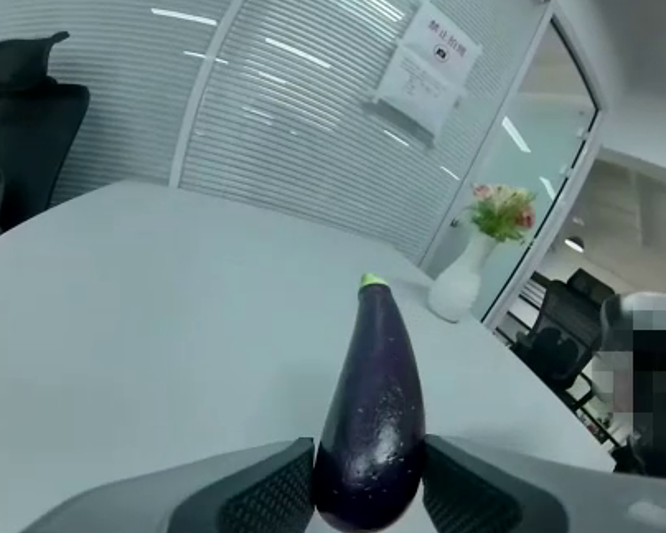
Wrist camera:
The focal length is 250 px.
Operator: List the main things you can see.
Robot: Eggplant, gripper, table, vase of flowers, office chairs, blinds, paper sign, glass door
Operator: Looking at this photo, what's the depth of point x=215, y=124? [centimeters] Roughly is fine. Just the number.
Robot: 77
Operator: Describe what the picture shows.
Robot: A gripper holds a dark purple eggplant over a white table in an office, with a vase of flowers, blinds and black chairs in the background.
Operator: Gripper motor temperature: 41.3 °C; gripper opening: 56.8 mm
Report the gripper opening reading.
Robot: The gripper opening reading is 56.8 mm.
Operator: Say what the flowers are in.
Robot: The flowers are in a white vase.
